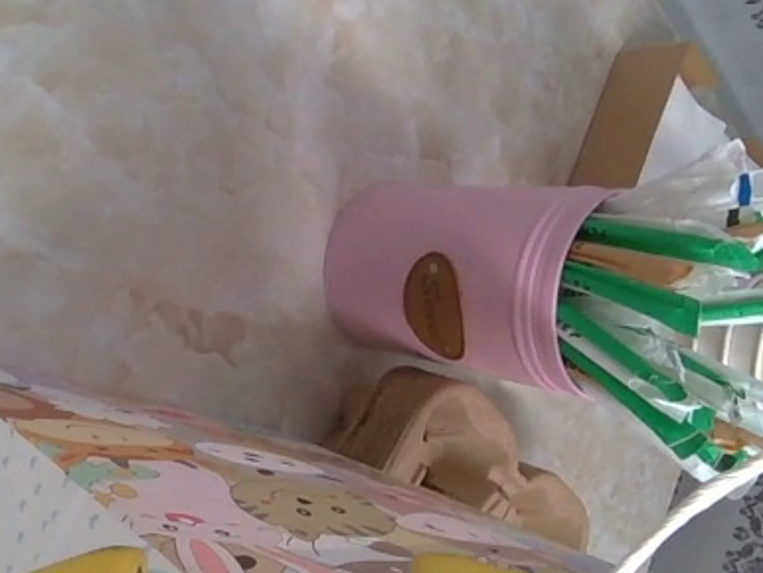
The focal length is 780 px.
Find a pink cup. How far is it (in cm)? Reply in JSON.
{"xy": [495, 238], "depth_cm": 37.0}
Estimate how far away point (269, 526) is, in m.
0.195
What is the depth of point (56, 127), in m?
0.355
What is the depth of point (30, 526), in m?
0.210
